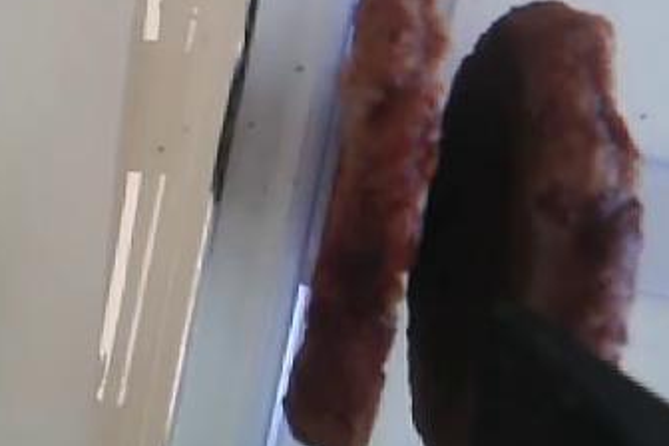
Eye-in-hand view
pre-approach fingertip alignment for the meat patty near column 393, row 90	right 2 cm, up 3 cm
